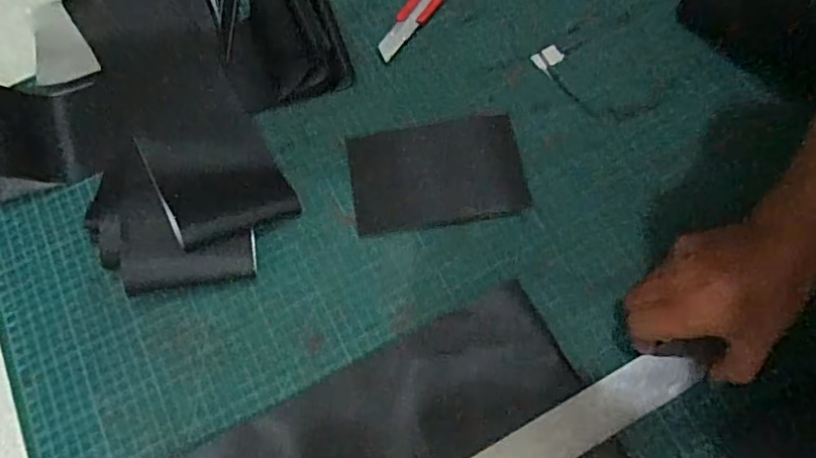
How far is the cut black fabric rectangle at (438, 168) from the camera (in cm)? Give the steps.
Endpoints: (351, 189), (521, 161)
Physical size: about 16.0 cm
Size in pixels = sqrt((521 - 351)^2 + (189 - 161)^2) = 172 px
Focal length: about 580 px
Distance from the camera = focal length * physical size / size in pixels = 580 * 16.0 / 172 = 54.0 cm
